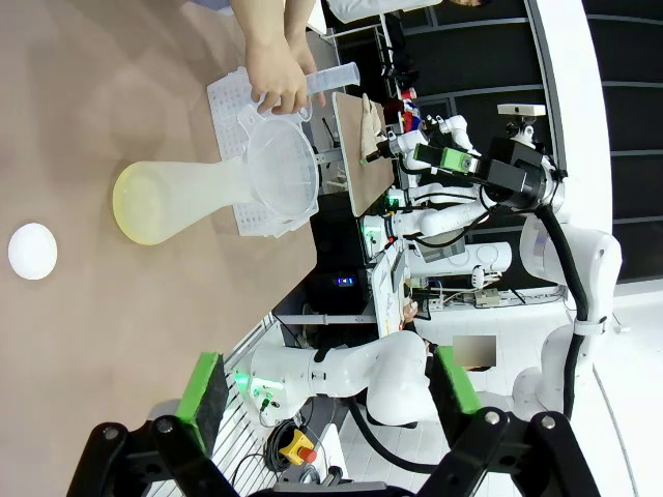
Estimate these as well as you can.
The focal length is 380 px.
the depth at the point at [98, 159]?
36.3 cm
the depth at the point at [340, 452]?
120.1 cm
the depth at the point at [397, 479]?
245.1 cm
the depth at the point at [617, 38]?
301.1 cm
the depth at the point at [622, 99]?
328.9 cm
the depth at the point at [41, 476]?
23.8 cm
